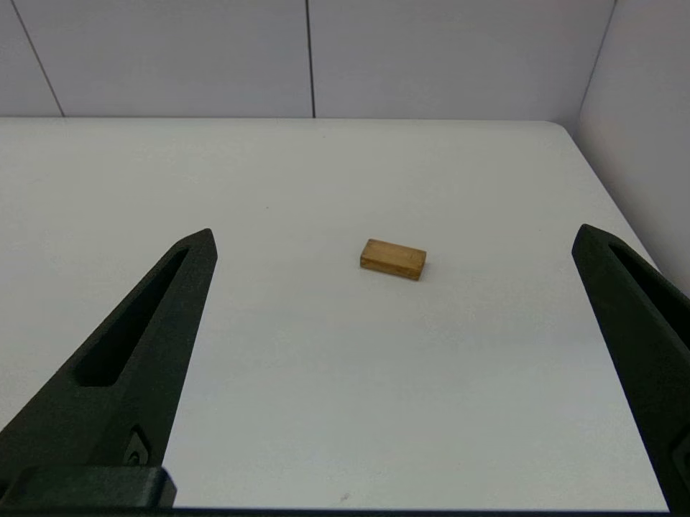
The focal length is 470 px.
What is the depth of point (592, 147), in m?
0.64
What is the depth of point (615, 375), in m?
0.34
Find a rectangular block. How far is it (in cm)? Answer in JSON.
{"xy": [392, 259], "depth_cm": 42.9}
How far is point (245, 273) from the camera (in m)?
0.44
